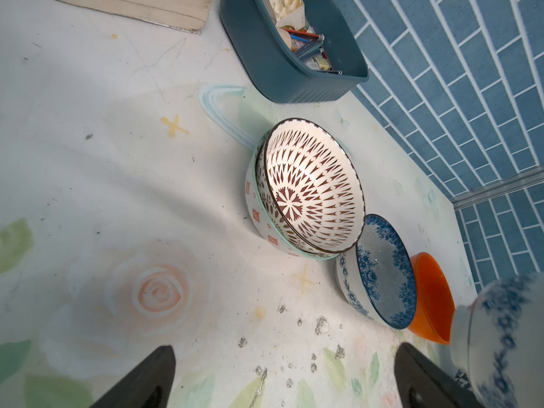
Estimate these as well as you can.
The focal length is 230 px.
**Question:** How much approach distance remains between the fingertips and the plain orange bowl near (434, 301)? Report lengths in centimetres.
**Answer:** Approx. 17.6 cm.

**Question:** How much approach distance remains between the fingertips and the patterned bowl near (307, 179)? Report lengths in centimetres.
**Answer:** Approx. 18.0 cm.

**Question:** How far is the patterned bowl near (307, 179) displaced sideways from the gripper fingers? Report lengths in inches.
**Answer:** 1.0 in right.

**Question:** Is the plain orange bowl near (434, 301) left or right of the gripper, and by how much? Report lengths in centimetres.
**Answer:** Maybe 21.5 cm right.

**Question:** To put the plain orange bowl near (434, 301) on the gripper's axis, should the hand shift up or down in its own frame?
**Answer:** It's down in the gripper's frame.

